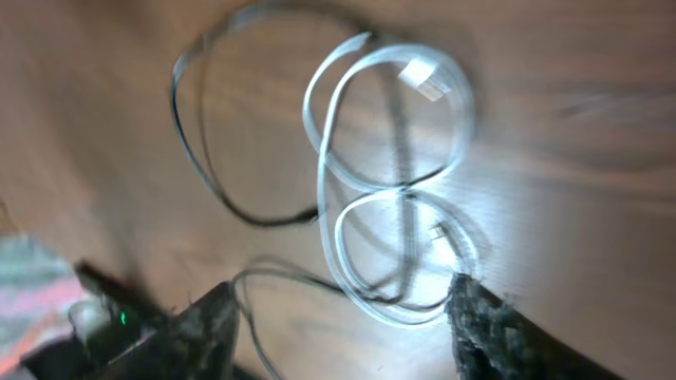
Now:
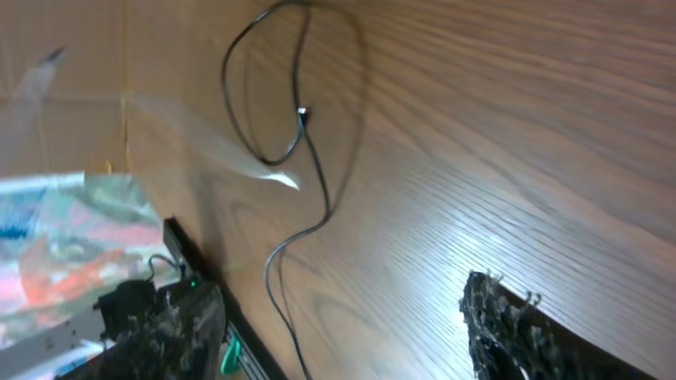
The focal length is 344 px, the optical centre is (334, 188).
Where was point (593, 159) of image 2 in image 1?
[361, 73]
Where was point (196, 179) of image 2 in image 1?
[84, 214]
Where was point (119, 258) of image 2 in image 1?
[53, 321]
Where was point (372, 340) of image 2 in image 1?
[283, 300]
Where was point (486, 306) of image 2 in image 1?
on the gripper
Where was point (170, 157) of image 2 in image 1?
[51, 201]
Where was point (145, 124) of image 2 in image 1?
[10, 175]
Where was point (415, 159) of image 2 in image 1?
[242, 123]
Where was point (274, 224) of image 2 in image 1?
[165, 229]
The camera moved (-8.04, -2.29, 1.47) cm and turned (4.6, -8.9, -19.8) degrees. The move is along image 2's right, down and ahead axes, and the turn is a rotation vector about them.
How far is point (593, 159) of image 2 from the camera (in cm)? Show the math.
In image 1: (361, 73)
Lens distortion: small
Corrected for the turn = (361, 73) rotated by (-4.6, 8.9, 19.8) degrees = (447, 124)
Parallax in x = 447 - 593 = -146 px
Pixels from centre = 447 - 334 = 113 px
Depth = (focal length * move right - pixels from centre * move ahead) / parallax = (344 * (-8.04) - 113 * 1.47) / (-146) = (-2765.76 - 166.11) / (-146) = -2931.87 / (-146) = 20.1 cm
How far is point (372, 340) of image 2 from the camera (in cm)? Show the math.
In image 1: (283, 300)
Lens distortion: small
Corrected for the turn = (283, 300) rotated by (-4.6, 8.9, 19.8) degrees = (295, 313)
Parallax in x = 295 - 372 = -77 px
Pixels from centre = 295 - 334 = -39 px
Depth = (focal length * move right - pixels from centre * move ahead) / parallax = (344 * (-8.04) - (-39) * 1.47) / (-77) = (-2765.76 - (-57.33)) / (-77) = -2708.43 / (-77) = 35.2 cm
